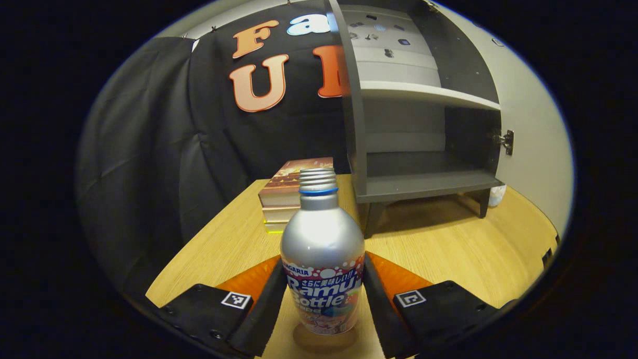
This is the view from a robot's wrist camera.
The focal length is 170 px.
If I'm looking through this camera, how far away is the surface at 351,296?

The surface at 351,296 lies at roughly 103 millimetres from the camera.

At what distance from the camera does the surface at 413,236 appear?

Along the camera's viewing axis, the surface at 413,236 is 338 millimetres out.

Is it the surface at 328,110 or the surface at 437,243 that's closer to the camera?

For the surface at 328,110 versus the surface at 437,243, closer to the camera is the surface at 437,243.

i need the depth for the surface at 178,182

The picture puts the surface at 178,182 at a depth of 645 millimetres.

Is the surface at 271,259 nearer the camera than the surface at 317,248 is? Write 1 for yes and 0 for no.

0

I need the actual distance from the surface at 437,243 to the surface at 317,248, not the on-screen one.

The segment joining the surface at 437,243 and the surface at 317,248 has a length of 362 millimetres.

